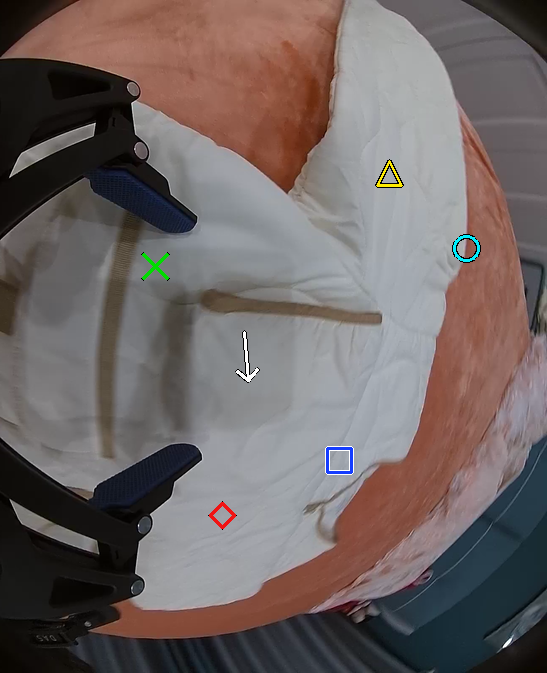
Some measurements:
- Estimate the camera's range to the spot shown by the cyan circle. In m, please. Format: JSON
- {"result_m": 0.249}
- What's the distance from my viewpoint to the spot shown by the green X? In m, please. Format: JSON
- {"result_m": 0.110}
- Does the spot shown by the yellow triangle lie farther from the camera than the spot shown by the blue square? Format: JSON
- {"result": false}
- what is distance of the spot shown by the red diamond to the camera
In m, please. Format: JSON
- {"result_m": 0.164}
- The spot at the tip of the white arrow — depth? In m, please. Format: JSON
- {"result_m": 0.135}
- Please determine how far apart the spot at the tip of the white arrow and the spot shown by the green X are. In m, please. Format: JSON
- {"result_m": 0.075}
